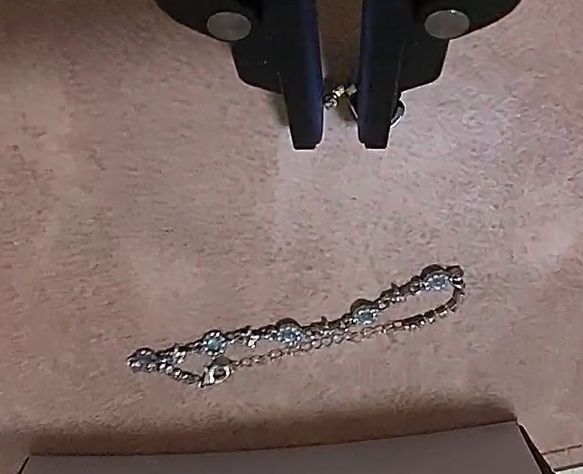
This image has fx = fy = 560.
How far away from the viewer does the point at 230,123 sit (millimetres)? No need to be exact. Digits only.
141
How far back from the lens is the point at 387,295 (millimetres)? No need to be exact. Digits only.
156
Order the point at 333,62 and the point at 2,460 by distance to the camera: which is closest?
point at 333,62
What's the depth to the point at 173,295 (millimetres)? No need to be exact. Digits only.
158
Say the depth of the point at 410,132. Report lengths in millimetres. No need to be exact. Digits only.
141
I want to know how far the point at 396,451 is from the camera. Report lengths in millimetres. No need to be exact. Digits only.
165
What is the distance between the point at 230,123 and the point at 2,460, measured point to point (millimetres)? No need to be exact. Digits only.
158
